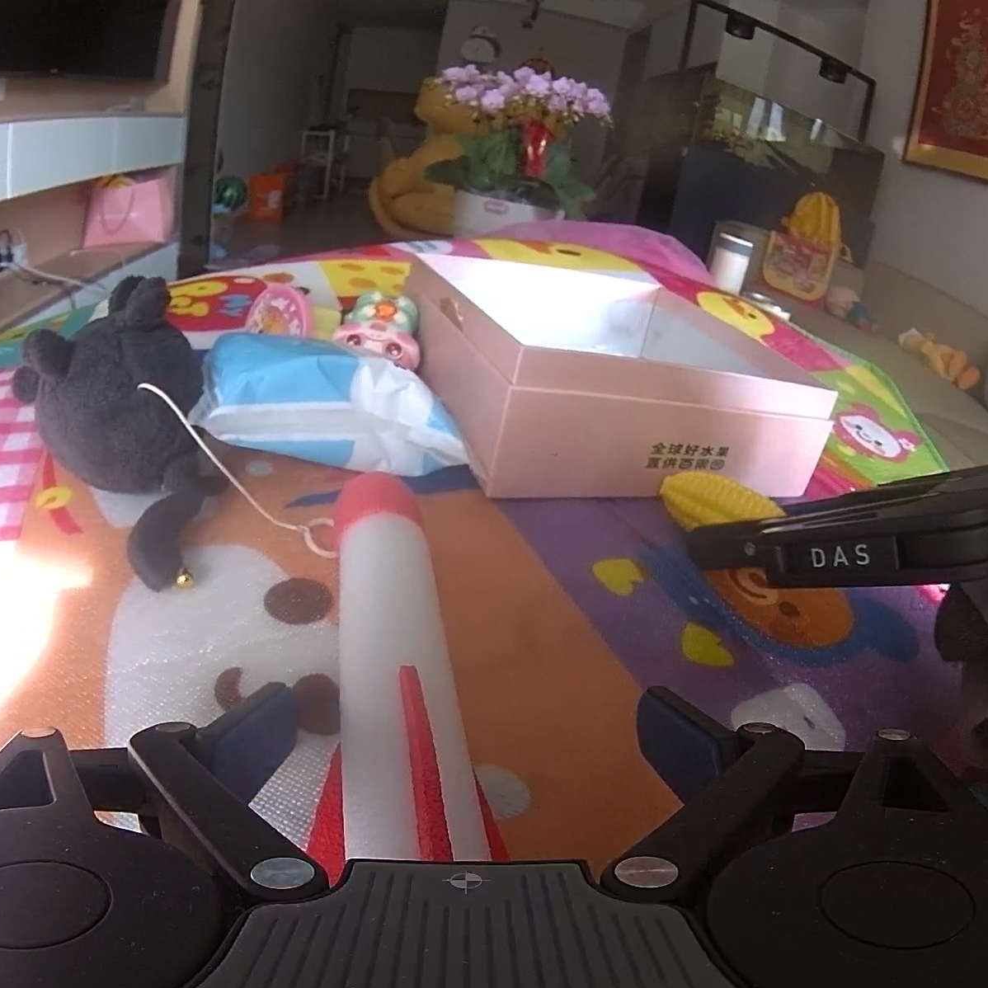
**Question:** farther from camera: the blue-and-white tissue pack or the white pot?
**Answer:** the white pot

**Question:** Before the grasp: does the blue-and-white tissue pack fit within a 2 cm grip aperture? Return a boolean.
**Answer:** false

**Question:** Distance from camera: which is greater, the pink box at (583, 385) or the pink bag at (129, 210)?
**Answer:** the pink bag

